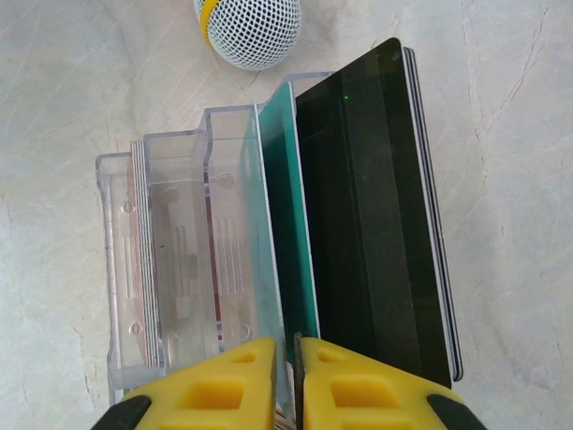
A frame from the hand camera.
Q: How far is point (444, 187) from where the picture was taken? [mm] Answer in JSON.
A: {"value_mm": 221}
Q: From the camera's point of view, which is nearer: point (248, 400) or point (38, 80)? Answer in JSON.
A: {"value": "point (248, 400)"}
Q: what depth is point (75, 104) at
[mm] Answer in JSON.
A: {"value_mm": 190}
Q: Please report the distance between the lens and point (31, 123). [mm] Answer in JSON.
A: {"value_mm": 185}
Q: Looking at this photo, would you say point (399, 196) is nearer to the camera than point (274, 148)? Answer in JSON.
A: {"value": true}
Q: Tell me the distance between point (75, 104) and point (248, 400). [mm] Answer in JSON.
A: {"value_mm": 188}
